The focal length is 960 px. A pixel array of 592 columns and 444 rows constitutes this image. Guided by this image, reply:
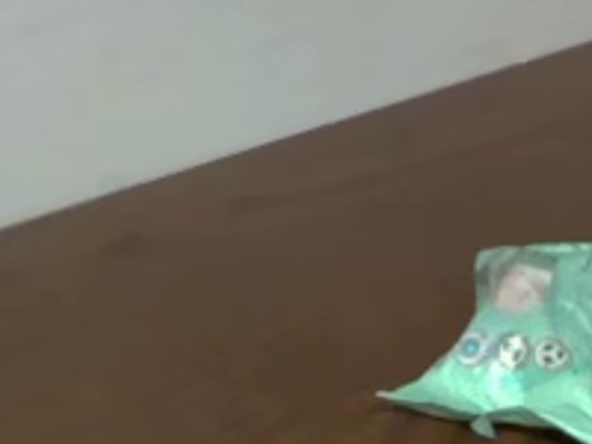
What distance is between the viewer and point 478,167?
0.558 metres

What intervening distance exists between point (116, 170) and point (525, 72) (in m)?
0.291

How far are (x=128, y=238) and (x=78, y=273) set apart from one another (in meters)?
0.042

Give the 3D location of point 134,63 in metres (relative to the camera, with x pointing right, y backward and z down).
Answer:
(-0.100, -0.607, -0.098)

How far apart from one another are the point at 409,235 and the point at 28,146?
0.253 meters

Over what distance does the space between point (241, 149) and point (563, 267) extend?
30.7 centimetres

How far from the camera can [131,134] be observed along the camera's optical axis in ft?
2.043

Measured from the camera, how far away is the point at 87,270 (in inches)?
21.39

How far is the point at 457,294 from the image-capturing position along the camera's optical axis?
447 mm

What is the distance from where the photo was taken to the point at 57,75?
0.594 m

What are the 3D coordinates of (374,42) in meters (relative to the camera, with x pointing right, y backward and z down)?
(0.054, -0.654, -0.120)

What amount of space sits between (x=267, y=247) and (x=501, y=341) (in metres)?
0.194

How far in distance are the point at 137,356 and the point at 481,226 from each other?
0.187m

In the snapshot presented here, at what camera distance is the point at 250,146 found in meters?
0.652

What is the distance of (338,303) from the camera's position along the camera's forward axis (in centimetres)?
46.2

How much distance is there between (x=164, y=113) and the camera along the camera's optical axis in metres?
0.624

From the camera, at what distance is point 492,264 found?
410 millimetres

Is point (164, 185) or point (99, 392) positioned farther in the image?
point (164, 185)

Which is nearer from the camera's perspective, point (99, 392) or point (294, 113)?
point (99, 392)

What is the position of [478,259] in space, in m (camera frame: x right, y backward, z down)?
(0.082, -0.432, 0.017)
